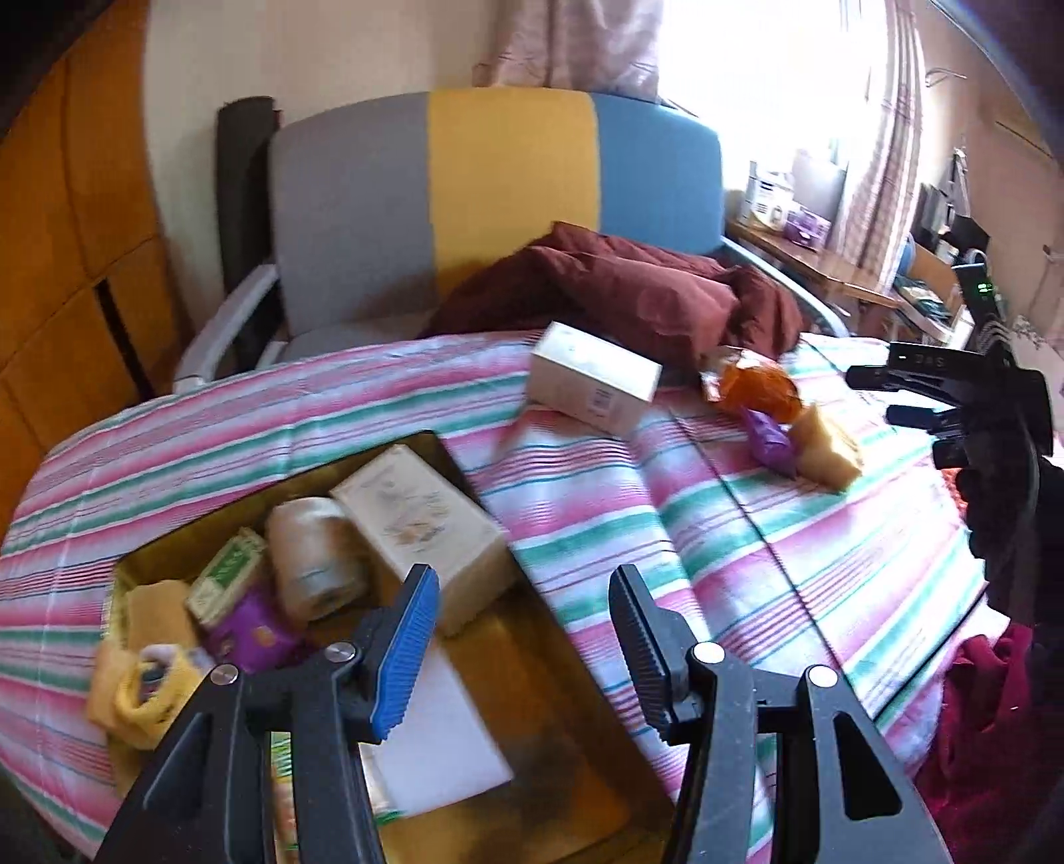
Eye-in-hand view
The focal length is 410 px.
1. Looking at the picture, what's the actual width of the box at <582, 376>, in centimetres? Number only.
6.9
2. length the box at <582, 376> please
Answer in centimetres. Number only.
9.7
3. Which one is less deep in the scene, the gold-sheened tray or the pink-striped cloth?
gold-sheened tray
